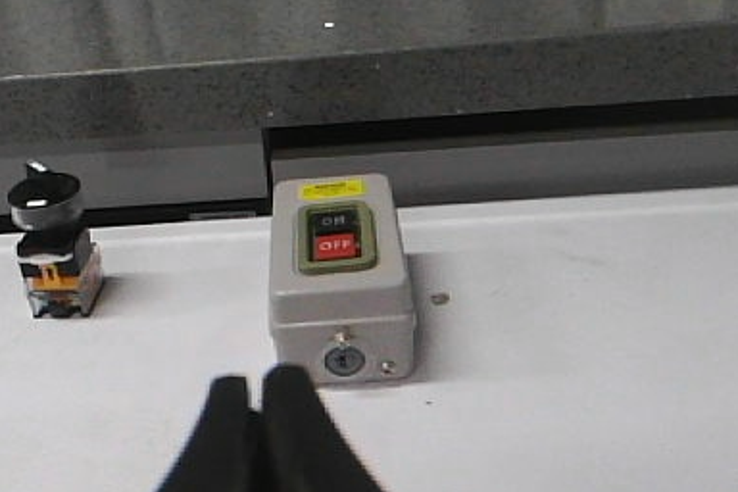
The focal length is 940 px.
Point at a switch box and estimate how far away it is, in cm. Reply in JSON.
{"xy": [341, 283], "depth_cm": 37.7}
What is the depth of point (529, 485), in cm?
33.8
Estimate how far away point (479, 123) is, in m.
0.516
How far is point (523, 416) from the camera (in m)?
0.369
